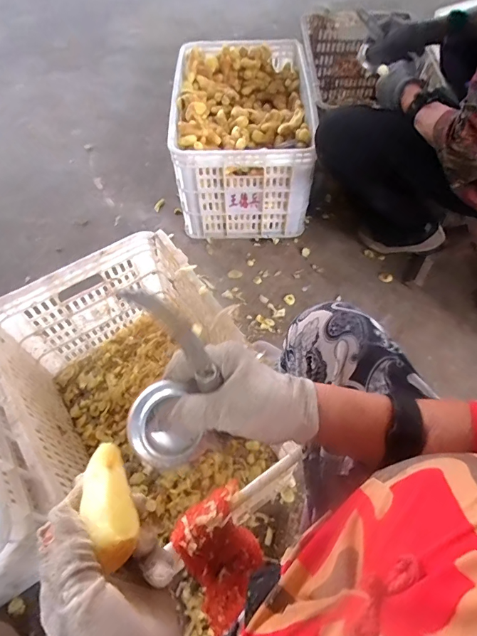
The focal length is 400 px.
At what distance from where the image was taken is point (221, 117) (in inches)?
40.02

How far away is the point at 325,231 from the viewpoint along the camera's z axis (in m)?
1.130

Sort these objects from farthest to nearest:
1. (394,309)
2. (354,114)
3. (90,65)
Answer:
(90,65)
(394,309)
(354,114)

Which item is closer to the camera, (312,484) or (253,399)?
(253,399)

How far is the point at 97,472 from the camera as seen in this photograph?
28.5 centimetres

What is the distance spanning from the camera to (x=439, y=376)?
0.929 meters

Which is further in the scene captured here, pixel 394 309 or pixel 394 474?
pixel 394 309

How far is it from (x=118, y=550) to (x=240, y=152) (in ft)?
2.753

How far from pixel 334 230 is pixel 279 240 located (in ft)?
0.504

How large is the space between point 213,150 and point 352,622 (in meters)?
0.899

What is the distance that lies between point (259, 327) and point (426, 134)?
0.538m

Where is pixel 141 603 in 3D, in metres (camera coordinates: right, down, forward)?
(-0.061, 0.180, 0.255)

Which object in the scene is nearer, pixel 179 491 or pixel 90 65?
pixel 179 491

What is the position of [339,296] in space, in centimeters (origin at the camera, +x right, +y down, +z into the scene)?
(26.1, -5.6, 103.8)

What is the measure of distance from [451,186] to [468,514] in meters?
0.690

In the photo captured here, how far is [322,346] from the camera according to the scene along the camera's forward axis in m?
0.459

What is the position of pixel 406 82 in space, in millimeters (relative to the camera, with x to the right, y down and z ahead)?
(322, -451, 773)

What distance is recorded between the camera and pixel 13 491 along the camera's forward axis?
0.674 metres

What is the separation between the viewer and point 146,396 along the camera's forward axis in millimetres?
307

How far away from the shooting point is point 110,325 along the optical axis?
3.125 feet

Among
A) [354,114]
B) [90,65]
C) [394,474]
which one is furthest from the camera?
[90,65]

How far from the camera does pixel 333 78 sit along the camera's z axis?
1.257 m

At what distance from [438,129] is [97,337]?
0.820 meters
